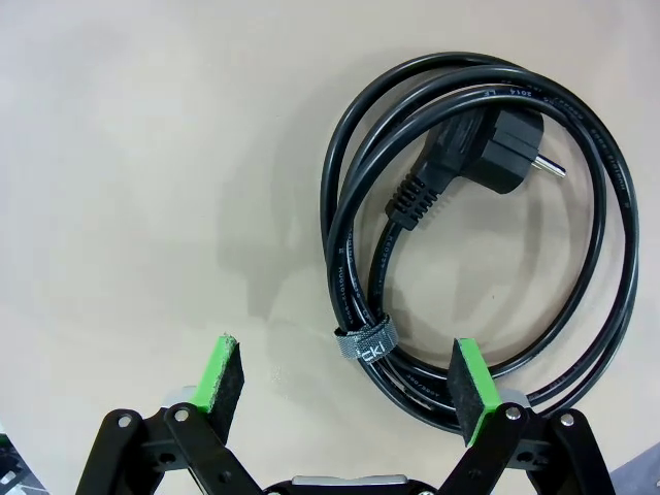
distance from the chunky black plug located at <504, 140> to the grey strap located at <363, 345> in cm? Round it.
9 cm.
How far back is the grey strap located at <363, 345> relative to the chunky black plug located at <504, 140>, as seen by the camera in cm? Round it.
3 cm.
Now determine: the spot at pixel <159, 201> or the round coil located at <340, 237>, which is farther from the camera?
The spot at pixel <159, 201>.
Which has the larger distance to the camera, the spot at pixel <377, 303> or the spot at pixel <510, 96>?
The spot at pixel <377, 303>.
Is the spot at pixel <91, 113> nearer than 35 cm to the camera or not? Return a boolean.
True
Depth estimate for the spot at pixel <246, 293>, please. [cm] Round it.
16 cm.
